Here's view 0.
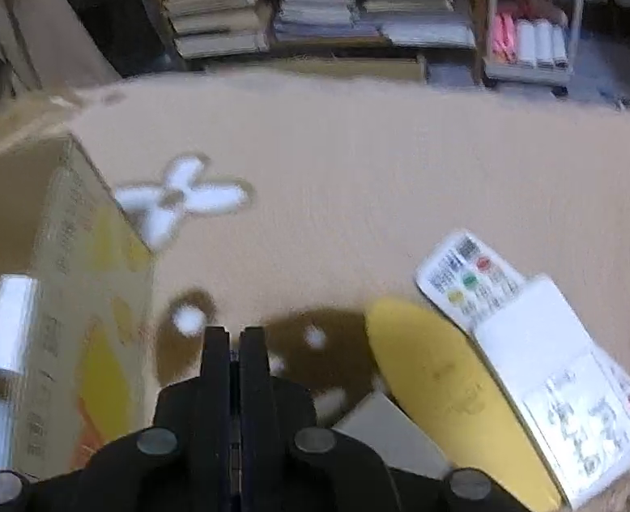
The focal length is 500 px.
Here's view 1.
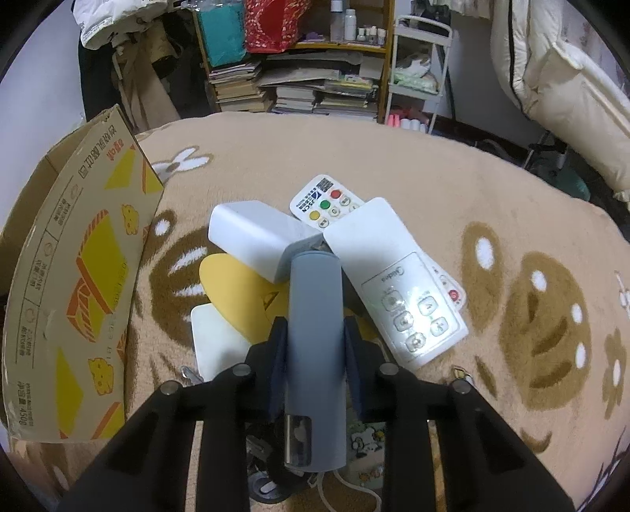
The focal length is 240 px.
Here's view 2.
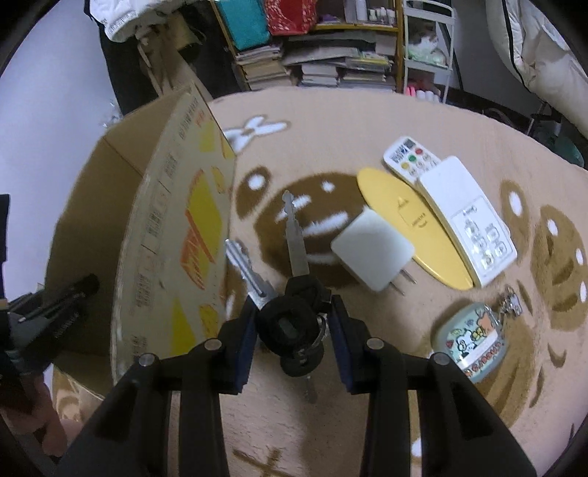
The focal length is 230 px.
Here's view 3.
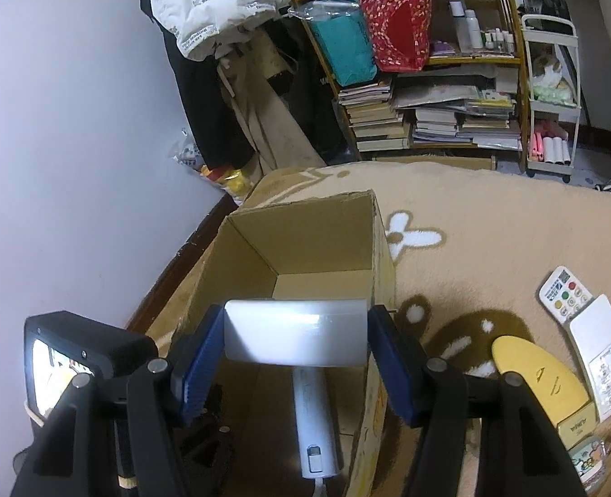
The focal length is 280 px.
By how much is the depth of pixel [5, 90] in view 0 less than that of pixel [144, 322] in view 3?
14.3 cm.
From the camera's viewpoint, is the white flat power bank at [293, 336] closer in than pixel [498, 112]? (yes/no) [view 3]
Yes.
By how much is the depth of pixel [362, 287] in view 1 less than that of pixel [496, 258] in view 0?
11.2 cm.
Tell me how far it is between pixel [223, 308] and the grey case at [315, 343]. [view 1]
6.6 cm.
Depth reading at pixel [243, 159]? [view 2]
24.3 cm.
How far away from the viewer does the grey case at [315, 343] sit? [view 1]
10.0 cm.
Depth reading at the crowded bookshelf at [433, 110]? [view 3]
79.9 cm.
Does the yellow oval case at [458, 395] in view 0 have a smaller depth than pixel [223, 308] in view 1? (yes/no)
No.
